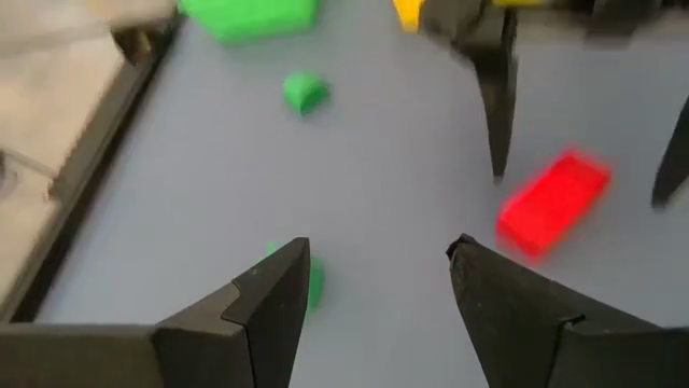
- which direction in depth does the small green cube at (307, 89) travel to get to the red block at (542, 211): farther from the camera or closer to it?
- closer
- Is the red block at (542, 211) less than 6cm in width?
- yes
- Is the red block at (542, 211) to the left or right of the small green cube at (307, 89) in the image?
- right
